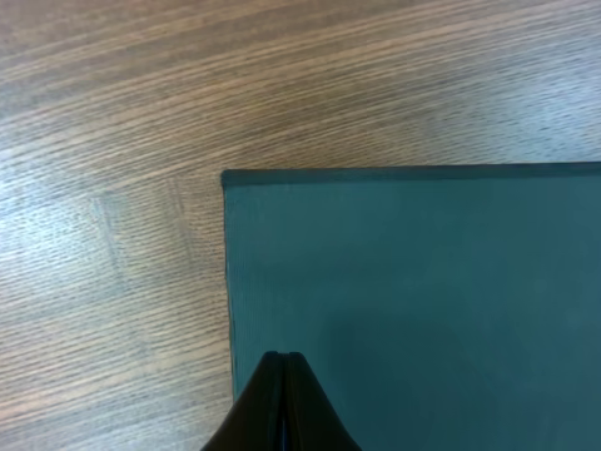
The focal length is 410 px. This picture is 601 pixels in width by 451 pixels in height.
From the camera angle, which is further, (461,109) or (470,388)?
(461,109)

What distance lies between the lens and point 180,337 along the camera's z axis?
0.669 feet

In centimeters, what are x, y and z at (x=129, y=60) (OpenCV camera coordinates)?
(-8.0, -7.7, 18.7)

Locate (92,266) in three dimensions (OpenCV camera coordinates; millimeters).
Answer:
(-102, 20, 194)

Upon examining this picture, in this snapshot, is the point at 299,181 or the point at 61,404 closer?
the point at 299,181

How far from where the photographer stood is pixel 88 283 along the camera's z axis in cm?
19.5

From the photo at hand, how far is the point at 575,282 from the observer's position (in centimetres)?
13.7

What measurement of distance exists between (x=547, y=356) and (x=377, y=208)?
0.078 m

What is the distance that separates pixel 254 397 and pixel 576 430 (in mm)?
132

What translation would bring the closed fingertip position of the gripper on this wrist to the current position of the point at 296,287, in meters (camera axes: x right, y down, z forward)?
(0.003, -0.016, 0.027)

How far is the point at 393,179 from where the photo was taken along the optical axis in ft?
0.412

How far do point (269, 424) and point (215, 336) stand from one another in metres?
0.151

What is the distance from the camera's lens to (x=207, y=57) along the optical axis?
19.1 centimetres

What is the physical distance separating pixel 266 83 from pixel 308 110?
0.080 ft

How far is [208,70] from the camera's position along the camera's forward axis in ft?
0.629

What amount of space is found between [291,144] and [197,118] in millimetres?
47

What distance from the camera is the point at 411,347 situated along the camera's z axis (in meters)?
0.129

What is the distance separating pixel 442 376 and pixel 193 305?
12.3 centimetres

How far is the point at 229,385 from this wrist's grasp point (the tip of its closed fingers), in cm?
12.9

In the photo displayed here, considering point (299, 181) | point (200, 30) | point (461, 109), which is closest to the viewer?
point (299, 181)

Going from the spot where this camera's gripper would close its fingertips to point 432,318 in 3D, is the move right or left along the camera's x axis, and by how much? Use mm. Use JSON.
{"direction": "right", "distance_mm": 46}

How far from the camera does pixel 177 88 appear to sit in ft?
0.626

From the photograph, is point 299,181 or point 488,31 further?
point 488,31

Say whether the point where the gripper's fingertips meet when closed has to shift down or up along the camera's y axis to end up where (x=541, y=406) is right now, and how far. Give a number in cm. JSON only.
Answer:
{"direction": "down", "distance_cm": 2.7}

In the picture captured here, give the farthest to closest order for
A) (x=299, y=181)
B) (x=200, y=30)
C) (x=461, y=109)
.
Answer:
(x=461, y=109) > (x=200, y=30) > (x=299, y=181)

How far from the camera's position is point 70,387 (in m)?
0.199

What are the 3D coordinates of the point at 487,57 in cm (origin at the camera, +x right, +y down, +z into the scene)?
(9.5, -8.6, 20.9)
